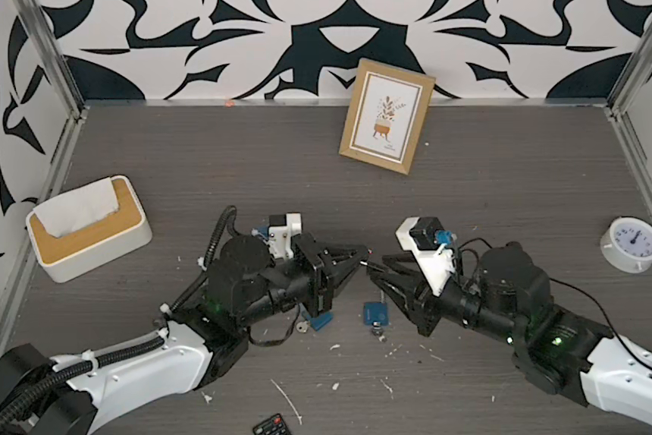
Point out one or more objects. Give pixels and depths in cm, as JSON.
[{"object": "wooden picture frame", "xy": [387, 109], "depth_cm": 109.0}, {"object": "white tissue box", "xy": [83, 231], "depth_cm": 97.2}, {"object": "white alarm clock", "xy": [630, 243], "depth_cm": 100.1}, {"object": "small blue padlock", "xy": [374, 312], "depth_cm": 92.9}]
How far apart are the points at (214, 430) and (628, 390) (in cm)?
56.3
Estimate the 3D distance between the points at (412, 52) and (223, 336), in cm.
76.0
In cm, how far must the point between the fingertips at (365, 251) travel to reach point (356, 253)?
1.4
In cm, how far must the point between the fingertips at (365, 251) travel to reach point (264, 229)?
14.3
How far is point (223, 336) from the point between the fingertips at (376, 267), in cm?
23.0
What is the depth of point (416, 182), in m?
1.12
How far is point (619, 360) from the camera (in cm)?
56.1
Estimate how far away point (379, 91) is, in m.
1.08
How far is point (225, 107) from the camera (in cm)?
124.0
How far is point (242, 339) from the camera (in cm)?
65.9
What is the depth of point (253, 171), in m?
1.14
